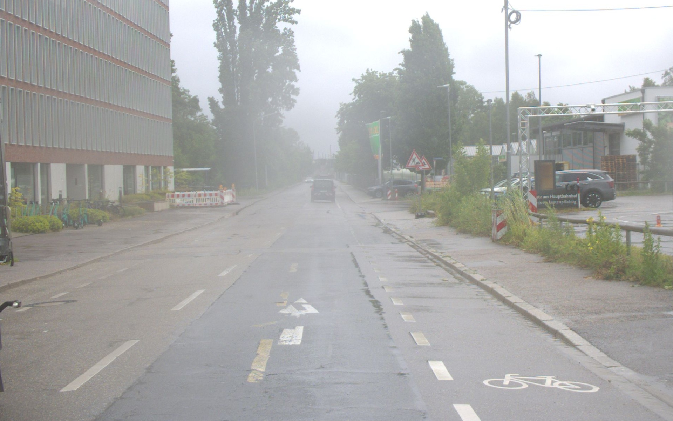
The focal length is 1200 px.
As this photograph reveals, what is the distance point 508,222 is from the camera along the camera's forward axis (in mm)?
30317

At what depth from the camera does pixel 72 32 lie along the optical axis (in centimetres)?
7266

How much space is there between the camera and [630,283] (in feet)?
55.3

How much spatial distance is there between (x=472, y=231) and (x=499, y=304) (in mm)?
20560

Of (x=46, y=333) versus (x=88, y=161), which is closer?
(x=46, y=333)

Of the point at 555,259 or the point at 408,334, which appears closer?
the point at 408,334

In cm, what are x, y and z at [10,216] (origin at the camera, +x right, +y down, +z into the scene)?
(-229, 7, 849)

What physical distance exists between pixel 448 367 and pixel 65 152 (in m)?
63.2

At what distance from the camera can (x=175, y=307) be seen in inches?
578

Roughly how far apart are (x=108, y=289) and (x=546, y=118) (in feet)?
64.8

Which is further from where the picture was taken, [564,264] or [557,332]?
[564,264]

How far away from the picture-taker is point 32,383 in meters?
8.92

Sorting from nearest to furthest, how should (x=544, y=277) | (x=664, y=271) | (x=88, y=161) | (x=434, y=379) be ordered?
1. (x=434, y=379)
2. (x=664, y=271)
3. (x=544, y=277)
4. (x=88, y=161)

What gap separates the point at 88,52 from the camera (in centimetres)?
7651

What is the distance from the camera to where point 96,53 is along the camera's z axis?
7836cm

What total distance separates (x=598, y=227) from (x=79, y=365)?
12588 mm

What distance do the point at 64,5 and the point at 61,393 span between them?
65418mm

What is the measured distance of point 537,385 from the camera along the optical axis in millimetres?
9332

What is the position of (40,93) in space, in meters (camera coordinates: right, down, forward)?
(-16.12, -6.11, 65.85)

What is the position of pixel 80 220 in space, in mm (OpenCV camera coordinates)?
(-11156, 639, 52730)

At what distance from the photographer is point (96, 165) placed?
7819cm

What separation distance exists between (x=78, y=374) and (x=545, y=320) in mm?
6273

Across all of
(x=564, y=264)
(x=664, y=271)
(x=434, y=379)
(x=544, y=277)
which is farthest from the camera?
(x=564, y=264)
